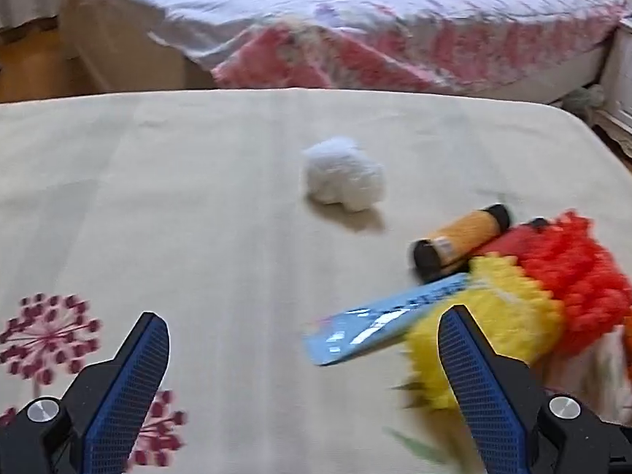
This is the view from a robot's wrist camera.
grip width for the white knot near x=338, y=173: 1.8 in
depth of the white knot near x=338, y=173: 10.1 in
